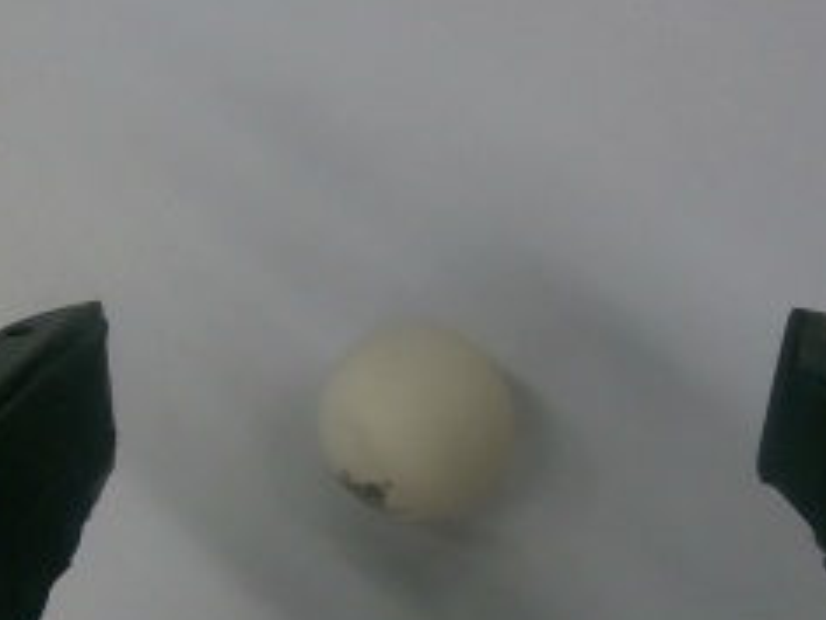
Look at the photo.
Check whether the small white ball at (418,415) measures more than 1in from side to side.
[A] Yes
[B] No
[A] Yes
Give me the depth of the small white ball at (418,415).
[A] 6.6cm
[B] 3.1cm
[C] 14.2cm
[C] 14.2cm
